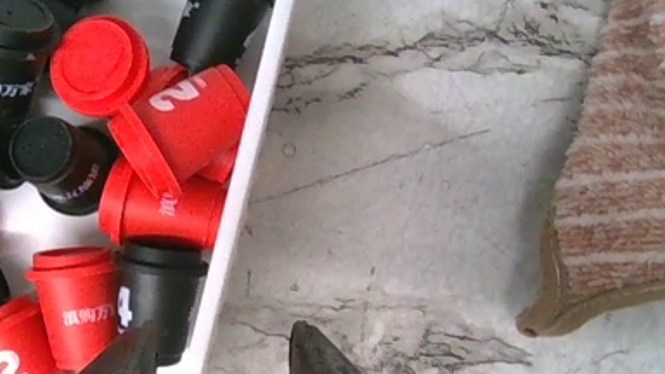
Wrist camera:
gripper pushed 4 cm where it points... still short of the capsules at (73, 137)?
Yes

need to line the fingers up with the capsules at (73, 137), which way, left or right? Tell me briefly.
My answer: left.

